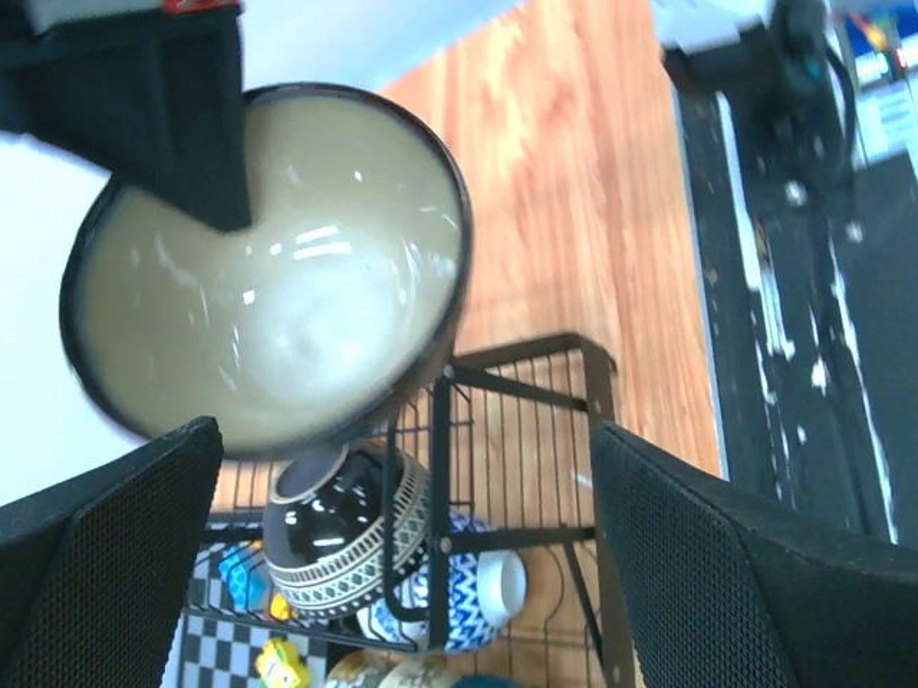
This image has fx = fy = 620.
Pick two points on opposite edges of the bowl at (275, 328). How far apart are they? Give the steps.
True size: about 12.1 cm
Edges: (90, 400), (457, 168)
Size in the image = sqrt((457 - 90)^2 + (400 - 168)^2) = 434 px
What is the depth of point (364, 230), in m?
0.210
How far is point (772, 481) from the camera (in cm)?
44.5
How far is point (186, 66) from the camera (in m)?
0.176
